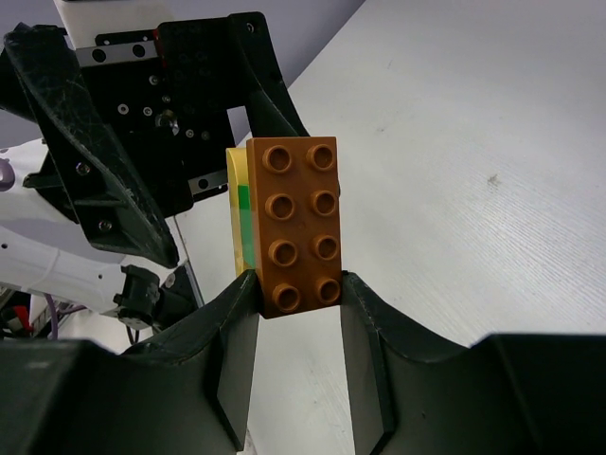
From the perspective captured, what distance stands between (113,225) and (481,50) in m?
0.54

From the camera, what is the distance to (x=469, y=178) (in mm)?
447

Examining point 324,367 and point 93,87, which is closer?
point 93,87

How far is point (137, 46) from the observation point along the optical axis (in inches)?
7.56

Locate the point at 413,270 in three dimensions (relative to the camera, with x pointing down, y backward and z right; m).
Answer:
(0.053, -0.441, 0.134)

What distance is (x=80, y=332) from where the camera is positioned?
34.06 inches

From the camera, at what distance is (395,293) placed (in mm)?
443

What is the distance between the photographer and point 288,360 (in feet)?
1.62

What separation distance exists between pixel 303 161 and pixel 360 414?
0.08 metres

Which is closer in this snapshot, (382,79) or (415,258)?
(415,258)

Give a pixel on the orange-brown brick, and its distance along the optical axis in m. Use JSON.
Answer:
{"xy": [301, 223], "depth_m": 0.131}

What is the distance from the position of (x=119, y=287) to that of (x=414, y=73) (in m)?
0.55

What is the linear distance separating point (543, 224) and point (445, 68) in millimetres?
282

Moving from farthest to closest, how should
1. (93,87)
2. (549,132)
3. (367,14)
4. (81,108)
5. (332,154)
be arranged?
(367,14)
(549,132)
(93,87)
(81,108)
(332,154)

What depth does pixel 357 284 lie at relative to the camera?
0.404 ft

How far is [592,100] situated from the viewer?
39.8cm

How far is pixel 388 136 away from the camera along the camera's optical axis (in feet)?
1.80

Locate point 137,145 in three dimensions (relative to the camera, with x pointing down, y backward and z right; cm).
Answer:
(-4.2, -19.4, -8.5)
